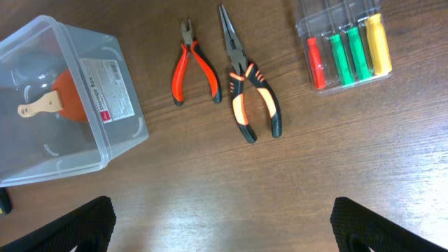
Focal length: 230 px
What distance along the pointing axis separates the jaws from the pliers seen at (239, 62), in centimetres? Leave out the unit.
20
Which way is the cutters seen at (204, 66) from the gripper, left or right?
left
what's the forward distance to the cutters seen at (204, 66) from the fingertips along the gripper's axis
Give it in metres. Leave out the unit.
0.22
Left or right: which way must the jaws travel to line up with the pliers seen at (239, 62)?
right
